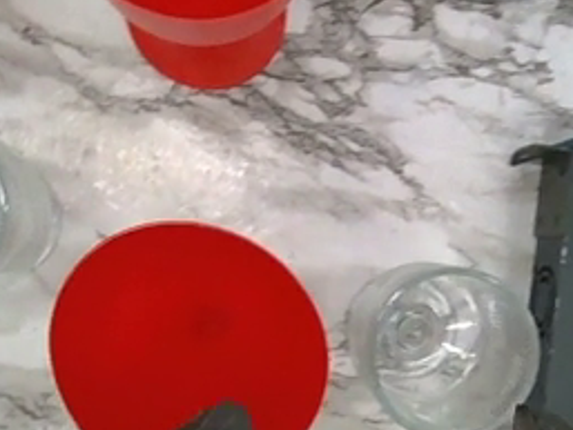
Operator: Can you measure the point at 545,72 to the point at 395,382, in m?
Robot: 0.20 meters
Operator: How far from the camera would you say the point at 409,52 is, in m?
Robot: 0.45 meters
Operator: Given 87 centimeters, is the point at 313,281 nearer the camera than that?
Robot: yes
